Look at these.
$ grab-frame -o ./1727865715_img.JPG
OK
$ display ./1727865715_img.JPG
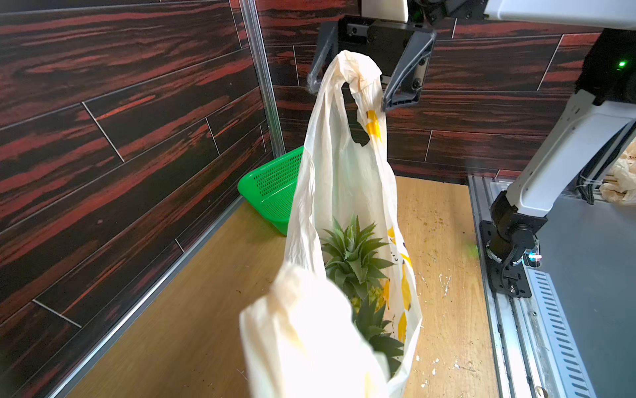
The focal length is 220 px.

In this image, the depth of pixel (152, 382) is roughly 39.4 centimeters.
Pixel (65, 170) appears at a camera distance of 36.6 centimeters.
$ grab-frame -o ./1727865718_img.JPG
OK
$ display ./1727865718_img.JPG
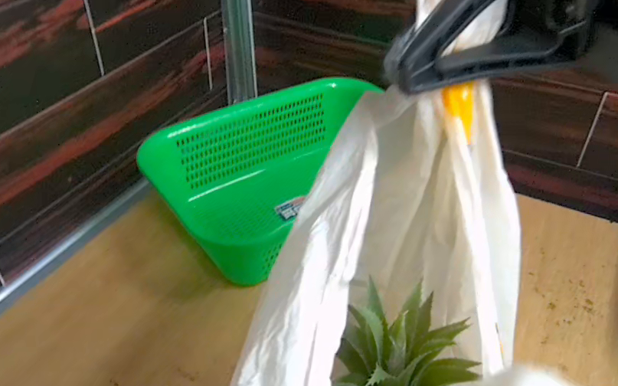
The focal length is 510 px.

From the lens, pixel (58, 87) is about 65.7 centimeters away.
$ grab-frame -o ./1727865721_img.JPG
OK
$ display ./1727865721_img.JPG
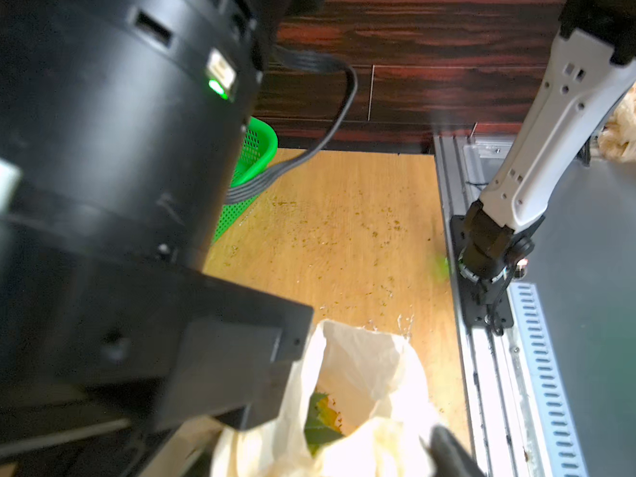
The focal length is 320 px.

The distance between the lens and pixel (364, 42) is 58.2 centimeters.
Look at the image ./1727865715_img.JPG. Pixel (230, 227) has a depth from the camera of 65.6 centimeters.
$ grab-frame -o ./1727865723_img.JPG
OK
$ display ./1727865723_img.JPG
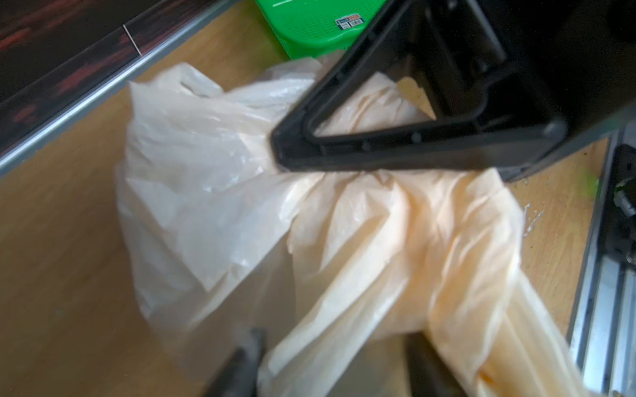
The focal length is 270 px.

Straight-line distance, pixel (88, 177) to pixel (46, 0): 20.7 centimeters.
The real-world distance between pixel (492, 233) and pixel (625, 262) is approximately 45.8 centimeters.
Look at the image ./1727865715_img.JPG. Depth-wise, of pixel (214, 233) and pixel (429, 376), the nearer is pixel (429, 376).
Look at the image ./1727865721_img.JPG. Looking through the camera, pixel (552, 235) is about 55.0 centimeters away.
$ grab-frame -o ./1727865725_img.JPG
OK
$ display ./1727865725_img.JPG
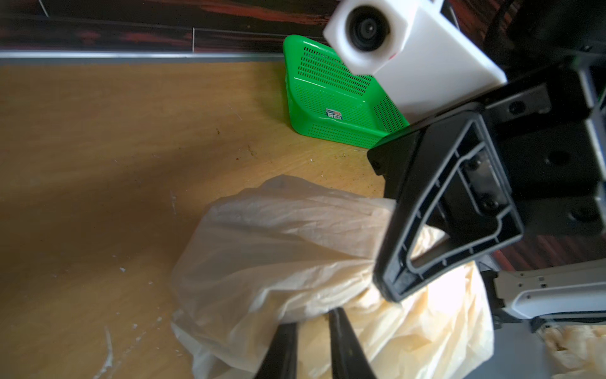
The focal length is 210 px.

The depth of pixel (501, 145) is 9.6 centimeters.
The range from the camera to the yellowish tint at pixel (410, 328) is 10.0 centimeters.
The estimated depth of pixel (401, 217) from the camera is 8.7 centimeters.
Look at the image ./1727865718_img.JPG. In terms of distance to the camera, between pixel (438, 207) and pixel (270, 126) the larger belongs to pixel (270, 126).
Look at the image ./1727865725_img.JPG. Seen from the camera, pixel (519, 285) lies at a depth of 37.1 centimeters.
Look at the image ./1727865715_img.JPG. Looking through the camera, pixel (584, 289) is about 45.2 centimeters away.
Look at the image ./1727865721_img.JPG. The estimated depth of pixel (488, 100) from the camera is 63.4 centimeters.
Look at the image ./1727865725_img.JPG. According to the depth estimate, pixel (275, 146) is 47.9 centimeters from the camera.
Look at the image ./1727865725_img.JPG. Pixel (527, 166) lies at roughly 9.4 centimeters from the camera.
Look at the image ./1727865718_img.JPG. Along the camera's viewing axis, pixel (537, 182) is 80.2 centimeters out.
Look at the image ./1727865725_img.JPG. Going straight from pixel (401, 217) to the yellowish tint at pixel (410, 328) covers 5.3 centimeters.
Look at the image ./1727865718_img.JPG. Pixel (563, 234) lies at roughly 70.2 centimeters from the camera.
